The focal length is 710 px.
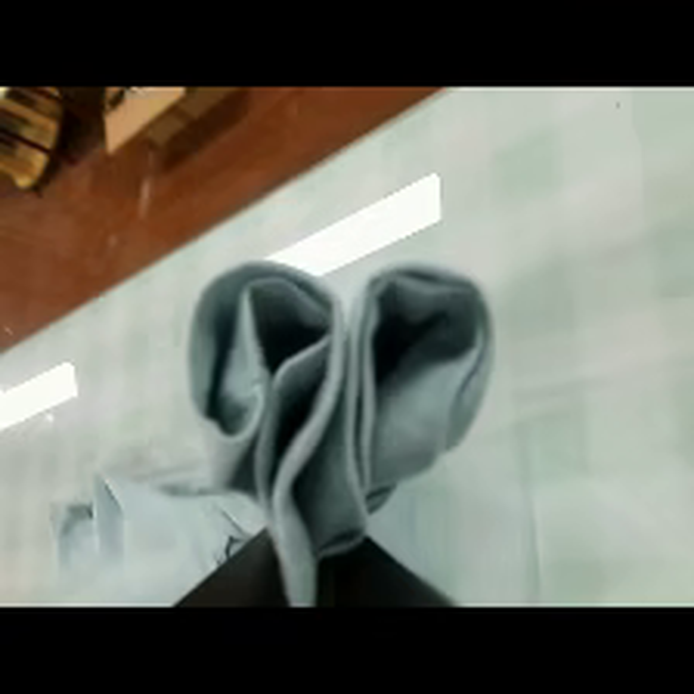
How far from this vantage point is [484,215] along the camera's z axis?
1.274 ft

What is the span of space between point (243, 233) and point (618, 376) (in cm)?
32.1

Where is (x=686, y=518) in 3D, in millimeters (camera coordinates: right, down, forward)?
(156, 54, 290)

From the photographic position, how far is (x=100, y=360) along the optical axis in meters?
0.685

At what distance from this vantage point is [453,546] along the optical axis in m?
0.365

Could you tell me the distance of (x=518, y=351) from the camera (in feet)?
1.172

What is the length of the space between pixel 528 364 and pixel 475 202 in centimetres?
10.1

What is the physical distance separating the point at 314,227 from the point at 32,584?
1.514 feet

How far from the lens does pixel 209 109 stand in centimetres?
207.4

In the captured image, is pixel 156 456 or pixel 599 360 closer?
pixel 599 360

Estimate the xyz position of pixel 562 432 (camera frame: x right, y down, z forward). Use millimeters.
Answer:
(122, 22, 333)

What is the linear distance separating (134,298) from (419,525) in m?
0.387

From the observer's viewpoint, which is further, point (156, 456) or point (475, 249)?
point (156, 456)

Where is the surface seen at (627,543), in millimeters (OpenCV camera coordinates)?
(139, 68, 305)

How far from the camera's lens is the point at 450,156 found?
41.5 centimetres

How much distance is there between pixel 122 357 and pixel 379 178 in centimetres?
31.2

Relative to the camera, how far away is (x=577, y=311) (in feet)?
1.109

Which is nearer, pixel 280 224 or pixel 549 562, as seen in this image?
pixel 549 562

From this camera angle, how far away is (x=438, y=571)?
1.212 ft

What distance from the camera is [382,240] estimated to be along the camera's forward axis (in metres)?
0.441
